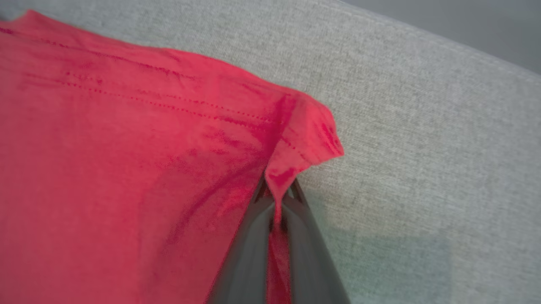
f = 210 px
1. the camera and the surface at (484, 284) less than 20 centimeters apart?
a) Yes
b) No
a) Yes
